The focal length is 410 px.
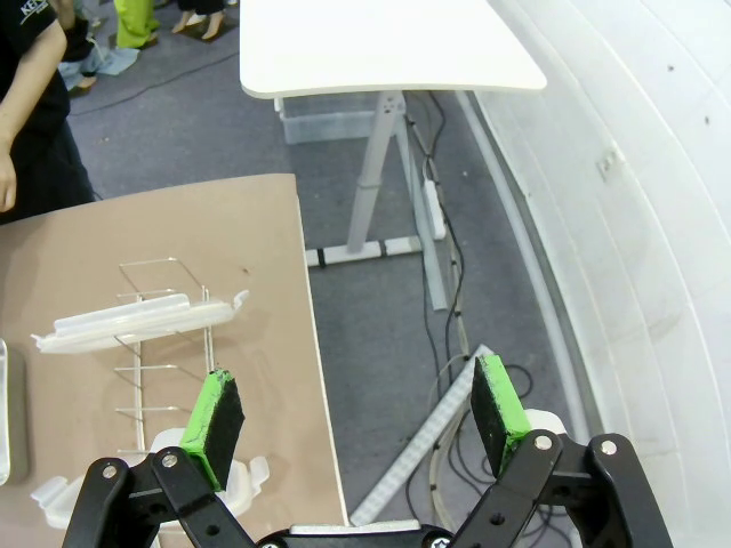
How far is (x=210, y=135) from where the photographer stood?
166.2 centimetres

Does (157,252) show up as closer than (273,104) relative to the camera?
Yes

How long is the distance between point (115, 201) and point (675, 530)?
1624 mm

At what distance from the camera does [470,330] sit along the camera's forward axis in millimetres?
1453

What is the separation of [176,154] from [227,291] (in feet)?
4.65

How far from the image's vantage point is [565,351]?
1.44 metres

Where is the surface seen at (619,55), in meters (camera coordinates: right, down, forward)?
(0.750, -0.672, 0.934)

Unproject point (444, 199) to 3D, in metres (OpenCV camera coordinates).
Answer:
(0.324, -0.343, 1.663)

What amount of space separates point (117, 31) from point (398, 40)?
2.25 metres

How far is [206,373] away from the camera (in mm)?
431

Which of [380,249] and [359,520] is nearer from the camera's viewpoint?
[359,520]

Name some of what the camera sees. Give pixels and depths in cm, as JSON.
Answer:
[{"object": "rack", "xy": [139, 391], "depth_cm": 41.3}]

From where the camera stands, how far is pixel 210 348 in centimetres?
44.1

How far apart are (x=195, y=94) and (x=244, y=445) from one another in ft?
6.11

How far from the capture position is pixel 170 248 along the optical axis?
488 mm

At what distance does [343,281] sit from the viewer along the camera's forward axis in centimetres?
147.1

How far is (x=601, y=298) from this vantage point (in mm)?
1254

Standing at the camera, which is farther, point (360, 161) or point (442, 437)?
point (360, 161)
